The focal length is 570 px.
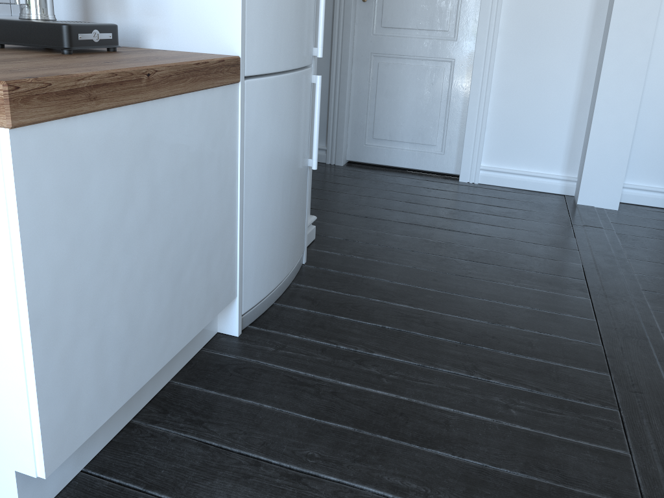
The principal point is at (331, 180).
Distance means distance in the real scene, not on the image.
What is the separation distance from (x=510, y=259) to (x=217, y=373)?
1461mm

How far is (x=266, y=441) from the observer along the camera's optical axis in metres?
1.38

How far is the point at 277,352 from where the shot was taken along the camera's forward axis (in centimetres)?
175

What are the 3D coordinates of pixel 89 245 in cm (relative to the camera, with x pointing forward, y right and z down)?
(109, -46, 12)

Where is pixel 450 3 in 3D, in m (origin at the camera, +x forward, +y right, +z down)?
(3.55, 0.74, -1.10)

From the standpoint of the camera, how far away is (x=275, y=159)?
1859mm

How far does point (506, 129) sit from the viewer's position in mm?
3590

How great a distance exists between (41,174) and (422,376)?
46.8 inches

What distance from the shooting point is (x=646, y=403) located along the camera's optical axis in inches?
63.0

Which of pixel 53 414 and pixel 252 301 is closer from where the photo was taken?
pixel 53 414

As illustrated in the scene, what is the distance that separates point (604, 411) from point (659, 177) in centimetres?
228

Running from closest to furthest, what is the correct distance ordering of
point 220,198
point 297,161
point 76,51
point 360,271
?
point 76,51 → point 220,198 → point 297,161 → point 360,271

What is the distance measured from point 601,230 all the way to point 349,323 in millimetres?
1697

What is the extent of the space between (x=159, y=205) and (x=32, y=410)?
47 cm

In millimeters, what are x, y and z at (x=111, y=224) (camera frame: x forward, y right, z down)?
(1147, -442, 87)

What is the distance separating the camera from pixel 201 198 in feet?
4.87

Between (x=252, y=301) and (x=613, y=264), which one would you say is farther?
(x=613, y=264)

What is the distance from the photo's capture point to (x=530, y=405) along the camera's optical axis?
1.57 metres

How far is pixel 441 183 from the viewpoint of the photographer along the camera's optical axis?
3679mm

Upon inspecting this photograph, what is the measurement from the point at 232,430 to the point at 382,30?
2.88m

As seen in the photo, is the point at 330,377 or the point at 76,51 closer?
the point at 76,51

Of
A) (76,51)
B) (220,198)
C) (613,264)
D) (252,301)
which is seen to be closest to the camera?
(76,51)

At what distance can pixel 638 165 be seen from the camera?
341 cm
